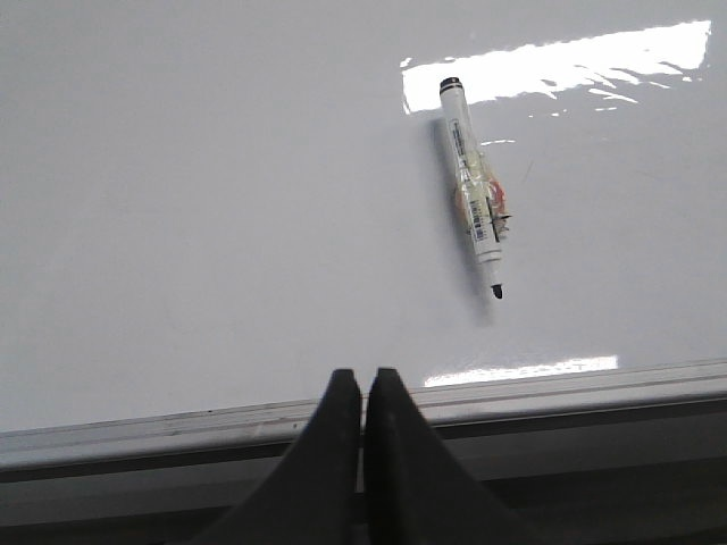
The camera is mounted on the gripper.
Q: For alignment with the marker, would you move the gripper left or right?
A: Right.
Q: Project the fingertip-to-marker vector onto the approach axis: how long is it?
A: 21.7 cm.
